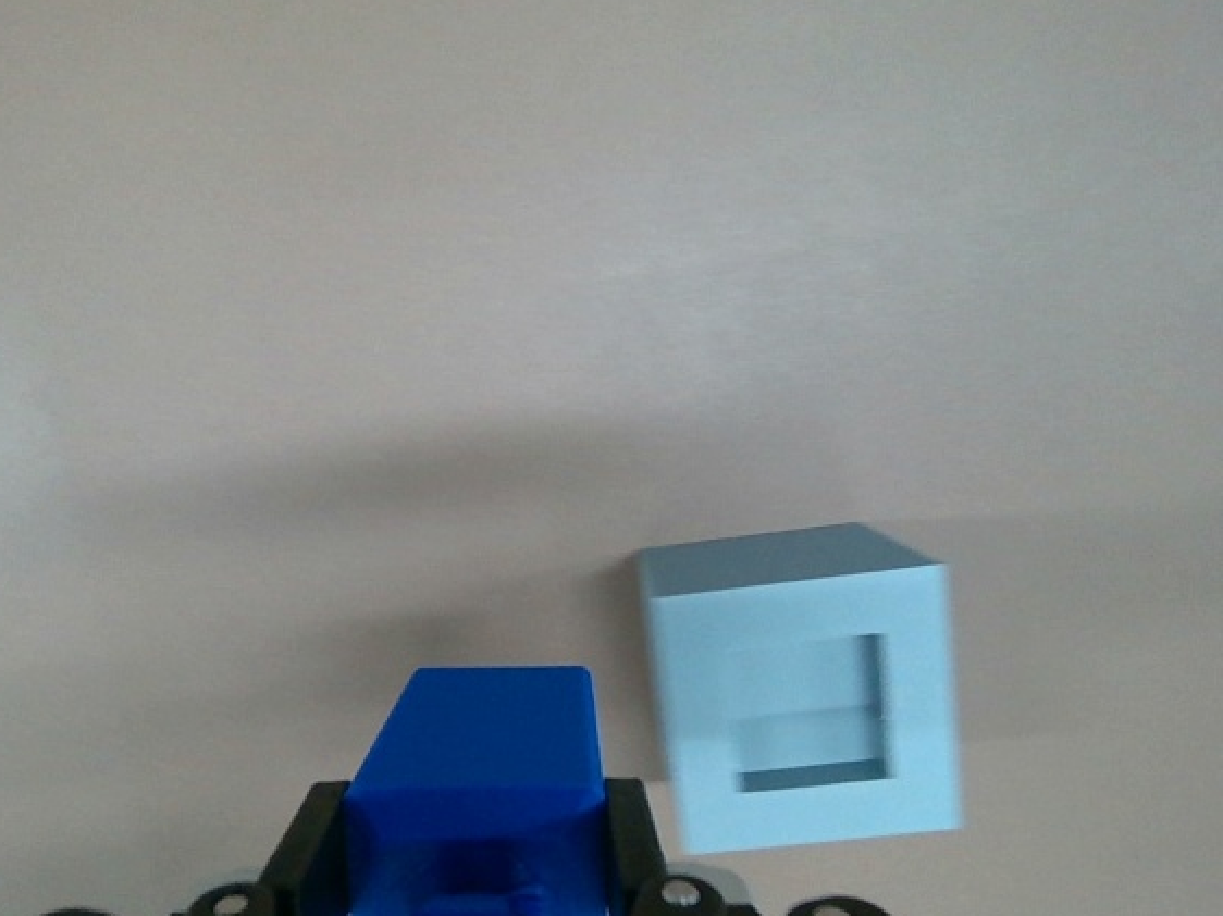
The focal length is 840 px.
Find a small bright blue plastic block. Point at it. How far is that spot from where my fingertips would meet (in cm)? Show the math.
Where the fingertips would meet: pixel (483, 800), depth: about 15.5 cm
Small bright blue plastic block: pixel (799, 642), depth: about 27.8 cm
Forward = object depth - fingertip depth = 27.8 - 15.5 = 12.3 cm
Right of the fingertips: about 9.7 cm
Down from the fingertips: about -1.0 cm
Straight-line distance = sqrt(forward^2 + right^2 + down^2) = sqrt(12.3^2 + 9.7^2 + (-1.0)^2) = 15.7 cm
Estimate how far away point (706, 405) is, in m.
0.335
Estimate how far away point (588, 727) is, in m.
0.174
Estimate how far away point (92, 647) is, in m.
0.363
